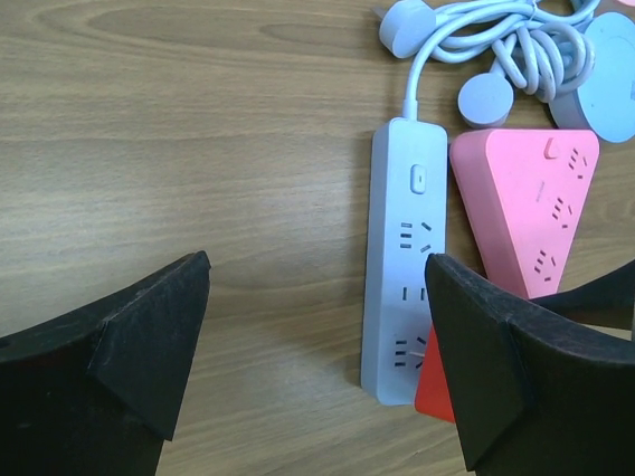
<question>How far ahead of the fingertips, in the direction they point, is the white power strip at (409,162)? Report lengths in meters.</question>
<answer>That'd be 0.114 meters.</answer>
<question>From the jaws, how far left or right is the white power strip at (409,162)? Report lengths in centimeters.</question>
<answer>Around 5.3 centimeters right.</answer>
